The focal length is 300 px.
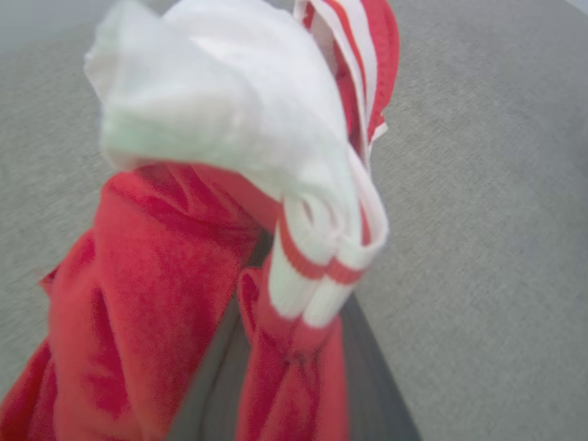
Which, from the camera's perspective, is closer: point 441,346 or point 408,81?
point 441,346

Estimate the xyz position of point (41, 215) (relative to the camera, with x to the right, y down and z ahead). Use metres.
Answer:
(-0.129, -0.002, 0.154)

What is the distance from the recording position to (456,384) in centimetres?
14.4

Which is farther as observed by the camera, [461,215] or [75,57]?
[75,57]

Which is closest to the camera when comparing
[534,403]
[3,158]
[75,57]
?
[534,403]

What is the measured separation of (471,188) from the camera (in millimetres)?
190

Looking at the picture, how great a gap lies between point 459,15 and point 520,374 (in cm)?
32.7

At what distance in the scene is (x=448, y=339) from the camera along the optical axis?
151 millimetres

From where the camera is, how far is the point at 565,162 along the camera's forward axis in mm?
215

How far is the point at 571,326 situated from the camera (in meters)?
0.166

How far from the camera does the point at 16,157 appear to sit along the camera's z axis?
16.9 cm

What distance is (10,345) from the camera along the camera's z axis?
5.04 inches

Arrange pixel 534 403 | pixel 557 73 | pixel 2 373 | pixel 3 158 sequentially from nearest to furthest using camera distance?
pixel 2 373 < pixel 534 403 < pixel 3 158 < pixel 557 73

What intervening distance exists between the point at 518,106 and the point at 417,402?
24.0 cm

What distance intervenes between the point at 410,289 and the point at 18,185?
0.219m

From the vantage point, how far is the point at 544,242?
0.598ft

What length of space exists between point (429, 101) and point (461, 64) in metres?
0.068

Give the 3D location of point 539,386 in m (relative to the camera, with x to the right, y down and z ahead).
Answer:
(0.131, 0.089, 0.151)

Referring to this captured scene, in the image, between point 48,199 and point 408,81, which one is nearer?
point 48,199

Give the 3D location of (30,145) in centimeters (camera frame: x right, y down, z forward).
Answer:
(-15.4, -4.4, 17.4)

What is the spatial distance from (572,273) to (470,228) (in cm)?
7.6

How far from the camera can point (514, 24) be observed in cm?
29.7

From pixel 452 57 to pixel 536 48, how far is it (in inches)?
4.66
